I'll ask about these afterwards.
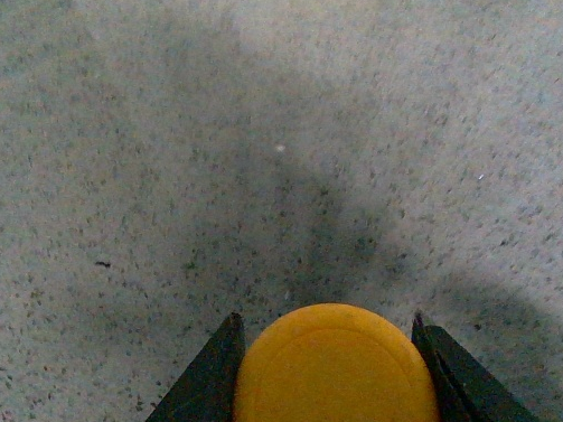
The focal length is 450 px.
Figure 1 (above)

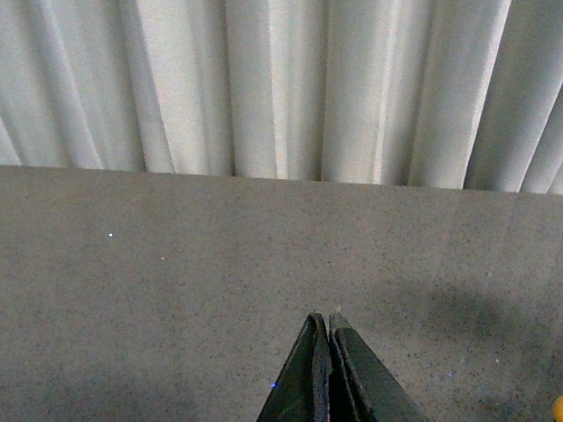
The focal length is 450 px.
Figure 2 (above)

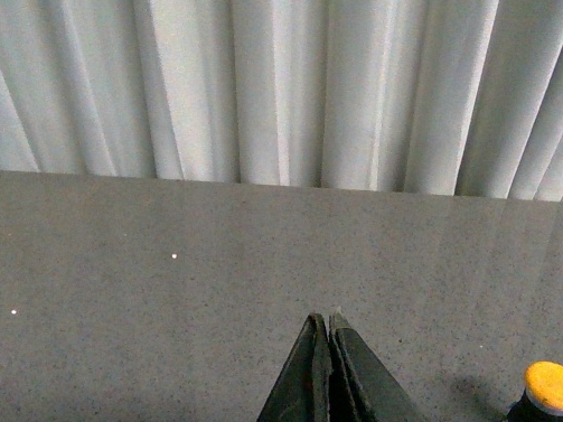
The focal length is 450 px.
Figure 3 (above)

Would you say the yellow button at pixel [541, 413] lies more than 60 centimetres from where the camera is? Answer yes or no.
No
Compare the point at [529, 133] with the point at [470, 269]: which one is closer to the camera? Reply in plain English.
Pretty sure it's the point at [470, 269].
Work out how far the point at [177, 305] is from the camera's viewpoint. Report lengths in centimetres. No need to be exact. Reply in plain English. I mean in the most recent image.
Roughly 46 centimetres from the viewpoint.
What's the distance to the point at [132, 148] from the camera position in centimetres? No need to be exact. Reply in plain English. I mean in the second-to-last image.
Roughly 69 centimetres from the viewpoint.
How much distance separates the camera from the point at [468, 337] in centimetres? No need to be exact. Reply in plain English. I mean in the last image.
It's roughly 43 centimetres from the lens.
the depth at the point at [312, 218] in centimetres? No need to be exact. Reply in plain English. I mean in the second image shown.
Roughly 58 centimetres from the viewpoint.
